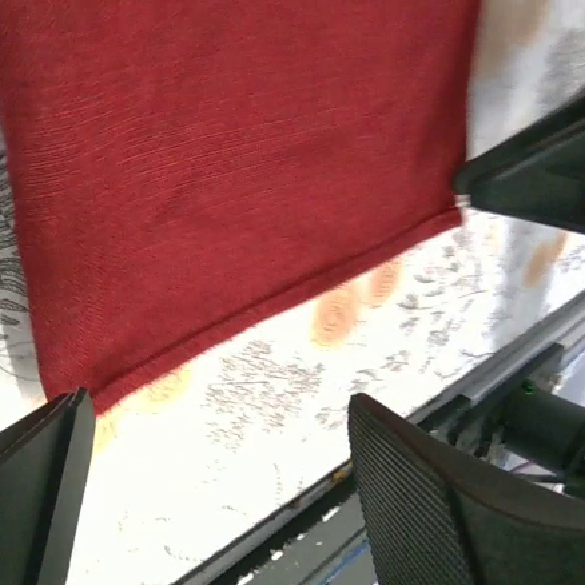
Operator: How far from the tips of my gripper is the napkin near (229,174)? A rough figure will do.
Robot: 0.10 m
